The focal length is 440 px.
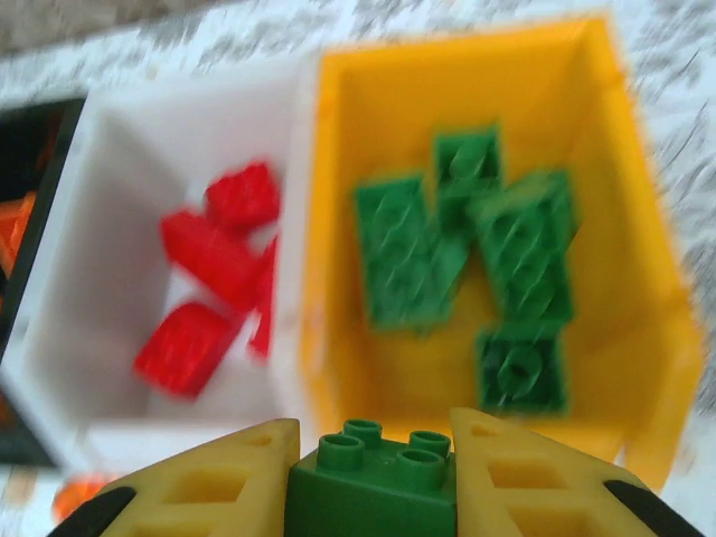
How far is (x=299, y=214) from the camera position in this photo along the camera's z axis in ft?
0.545

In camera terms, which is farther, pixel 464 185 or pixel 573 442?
pixel 464 185

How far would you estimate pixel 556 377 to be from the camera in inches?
6.33

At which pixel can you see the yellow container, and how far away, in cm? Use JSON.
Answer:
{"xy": [326, 224], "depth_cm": 16.2}

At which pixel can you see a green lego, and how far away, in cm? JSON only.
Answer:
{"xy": [375, 497], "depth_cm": 6.8}

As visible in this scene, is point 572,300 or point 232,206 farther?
point 232,206

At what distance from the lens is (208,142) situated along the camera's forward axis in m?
0.240

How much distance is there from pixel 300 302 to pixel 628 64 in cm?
24.4

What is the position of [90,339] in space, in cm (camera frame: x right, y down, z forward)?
(-12.4, 3.3, 19.7)

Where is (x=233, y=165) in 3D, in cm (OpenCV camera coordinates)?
(-7.6, -6.1, 25.8)

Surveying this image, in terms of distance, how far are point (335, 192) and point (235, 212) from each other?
0.097 m

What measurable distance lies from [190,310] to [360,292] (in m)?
0.098

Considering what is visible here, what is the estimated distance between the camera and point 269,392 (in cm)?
22.1

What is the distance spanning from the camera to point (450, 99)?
0.205m

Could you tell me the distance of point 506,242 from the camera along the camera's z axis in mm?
178

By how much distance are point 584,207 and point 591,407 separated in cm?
8.2

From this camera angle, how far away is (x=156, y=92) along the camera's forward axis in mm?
210

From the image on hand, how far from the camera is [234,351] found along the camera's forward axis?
0.233m

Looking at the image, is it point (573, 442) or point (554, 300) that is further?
point (554, 300)
